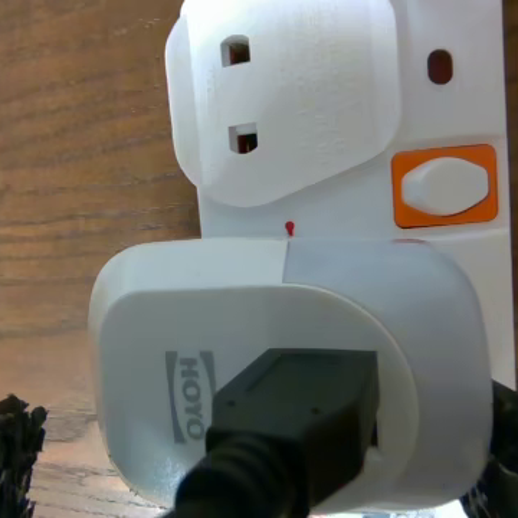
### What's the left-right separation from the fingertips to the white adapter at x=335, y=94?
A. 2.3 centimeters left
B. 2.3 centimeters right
B.

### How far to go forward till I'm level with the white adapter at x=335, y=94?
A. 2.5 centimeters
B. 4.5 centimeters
A.

